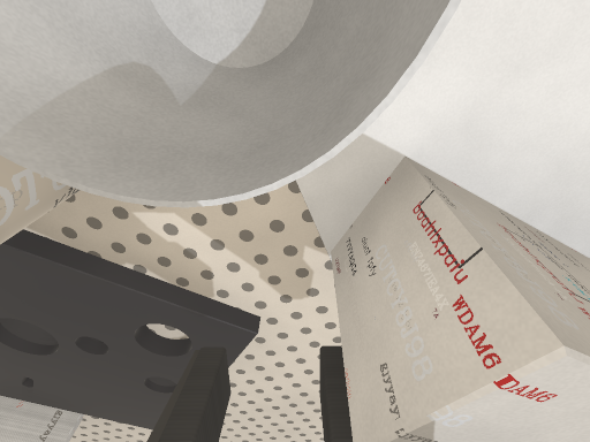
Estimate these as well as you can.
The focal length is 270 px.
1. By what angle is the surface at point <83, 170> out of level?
about 89 deg
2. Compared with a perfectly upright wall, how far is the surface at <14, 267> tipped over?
about 90 deg
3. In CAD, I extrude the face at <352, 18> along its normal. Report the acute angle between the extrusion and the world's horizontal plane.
about 17 deg
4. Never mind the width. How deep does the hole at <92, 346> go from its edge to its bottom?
about 7 millimeters
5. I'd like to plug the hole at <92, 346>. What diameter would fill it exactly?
about 18 millimeters
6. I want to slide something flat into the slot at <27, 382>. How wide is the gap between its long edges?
about 7 millimeters
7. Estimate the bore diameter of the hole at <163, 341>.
about 31 millimeters
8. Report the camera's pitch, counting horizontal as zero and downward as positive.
about 56 deg
